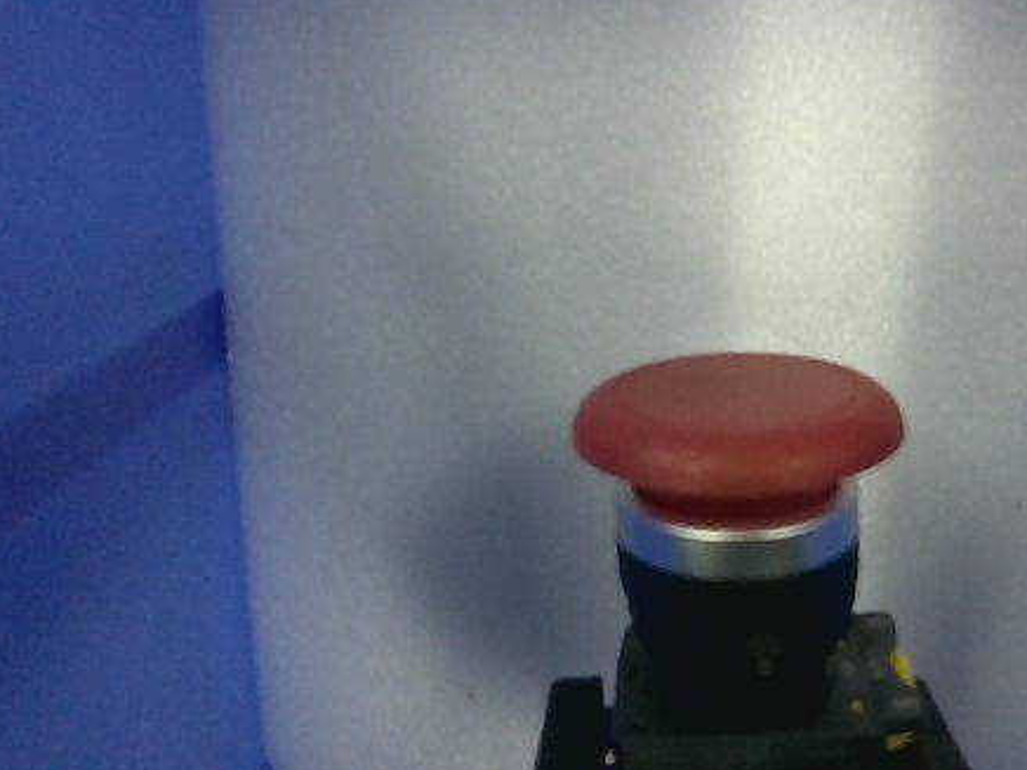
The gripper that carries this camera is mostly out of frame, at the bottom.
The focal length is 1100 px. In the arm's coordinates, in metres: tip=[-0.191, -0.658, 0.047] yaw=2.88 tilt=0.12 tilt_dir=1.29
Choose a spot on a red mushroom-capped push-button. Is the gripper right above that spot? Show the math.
Red mushroom-capped push-button: at (724, 439)
Where the gripper would land: (737, 745)
Error right in the image ≈ -0.003 m
Error up in the image ≈ 0.052 m
Image right, in the arm's axes = (cos(yaw), sin(yaw)) = (cos(2.88), sin(2.88)) = (-0.966, 0.259)
Image up, in the arm's axes = (-sin(yaw), cos(yaw)) = (-0.259, -0.966)
Move = error right * image right + error up * image up = -0.003 * (-0.966, 0.259) + 0.052 * (-0.259, -0.966) = (-0.011, -0.051) m
New position = tip + move = (-0.191, -0.658) + (-0.011, -0.051) = (-0.202, -0.709) m
Distance to move = sqrt((-0.011)^2 + (-0.051)^2) = 0.052 m
Lined up (within 0.02 m)? 0.052 >= 0.02, so no
